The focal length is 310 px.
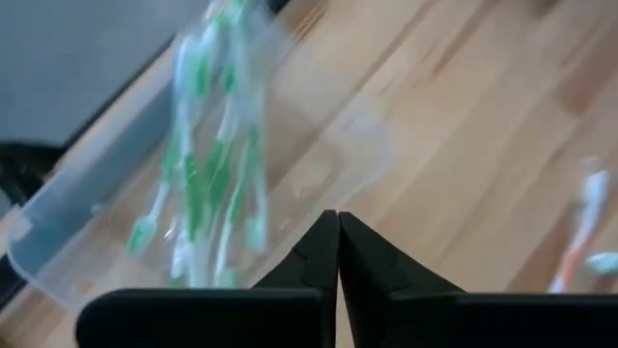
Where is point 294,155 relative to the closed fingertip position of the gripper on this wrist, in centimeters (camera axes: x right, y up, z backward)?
(-2.4, 3.7, -15.3)

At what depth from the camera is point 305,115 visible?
265 millimetres

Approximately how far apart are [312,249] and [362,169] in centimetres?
20.1

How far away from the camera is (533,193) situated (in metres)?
0.292

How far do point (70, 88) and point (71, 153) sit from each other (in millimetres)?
51

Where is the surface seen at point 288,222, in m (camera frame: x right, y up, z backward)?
(-0.019, -0.038, -0.261)

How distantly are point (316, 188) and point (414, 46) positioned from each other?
154 millimetres

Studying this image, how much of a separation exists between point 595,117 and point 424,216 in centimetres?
20.0

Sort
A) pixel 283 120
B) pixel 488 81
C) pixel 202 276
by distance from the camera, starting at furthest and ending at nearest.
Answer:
pixel 488 81 → pixel 283 120 → pixel 202 276

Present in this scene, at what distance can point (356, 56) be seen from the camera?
271mm

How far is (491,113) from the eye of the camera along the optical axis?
0.287 metres

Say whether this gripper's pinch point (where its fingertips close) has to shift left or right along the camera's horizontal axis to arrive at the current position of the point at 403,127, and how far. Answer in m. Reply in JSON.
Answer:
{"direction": "right", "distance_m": 0.071}

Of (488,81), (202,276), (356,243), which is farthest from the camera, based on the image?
(488,81)

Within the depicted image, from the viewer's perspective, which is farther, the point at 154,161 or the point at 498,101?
the point at 498,101

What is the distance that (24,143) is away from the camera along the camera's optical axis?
9.10 inches

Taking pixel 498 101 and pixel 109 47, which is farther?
pixel 498 101

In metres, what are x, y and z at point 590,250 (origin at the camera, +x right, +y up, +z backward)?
(0.270, -0.072, -0.299)

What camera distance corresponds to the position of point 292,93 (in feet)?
0.863

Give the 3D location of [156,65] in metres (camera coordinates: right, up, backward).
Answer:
(-0.121, 0.088, -0.244)

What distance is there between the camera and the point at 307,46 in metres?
0.265

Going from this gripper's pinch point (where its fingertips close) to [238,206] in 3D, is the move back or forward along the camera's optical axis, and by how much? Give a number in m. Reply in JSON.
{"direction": "forward", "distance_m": 0.117}

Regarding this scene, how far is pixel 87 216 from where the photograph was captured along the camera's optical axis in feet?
0.737

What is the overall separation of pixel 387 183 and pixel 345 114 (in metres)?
0.070

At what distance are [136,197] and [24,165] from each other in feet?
0.242

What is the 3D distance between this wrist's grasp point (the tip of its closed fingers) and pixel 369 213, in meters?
0.167

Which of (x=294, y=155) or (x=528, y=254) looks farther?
(x=528, y=254)

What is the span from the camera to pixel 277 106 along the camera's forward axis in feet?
0.857
